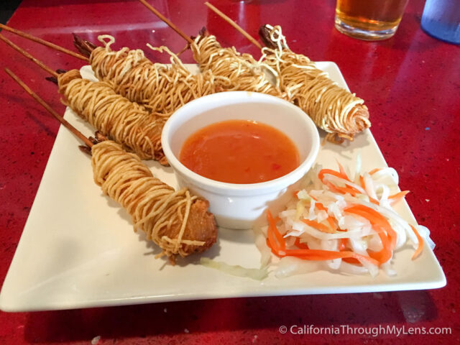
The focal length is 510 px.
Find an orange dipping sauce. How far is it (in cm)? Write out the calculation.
Pixel: (239, 152)
Edges: (180, 150), (298, 154)
Apparent size = √((298 - 180)² + (154 - 150)²) = 118 px
Physical size ≈ 6.5 cm
Depth = focal length × physical size / apparent size = 510 × 6.5 / 118 = 28.1 cm
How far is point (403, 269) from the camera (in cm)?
24.6
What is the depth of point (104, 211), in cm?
27.6
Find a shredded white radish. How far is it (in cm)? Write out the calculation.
Pixel: (342, 224)
Edges: (257, 246), (402, 197)
Apparent size = √((402 - 257)² + (246 - 197)²) = 153 px
Physical size ≈ 7.7 cm
Depth = focal length × physical size / apparent size = 510 × 7.7 / 153 = 25.7 cm
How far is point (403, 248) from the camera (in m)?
0.255
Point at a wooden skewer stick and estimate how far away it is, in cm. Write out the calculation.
Pixel: (49, 108)
Edges: (5, 69), (92, 146)
Apparent size = √((92 - 5)² + (146 - 69)²) = 116 px
Physical size ≈ 6.7 cm
Depth = focal length × physical size / apparent size = 510 × 6.7 / 116 = 29.5 cm
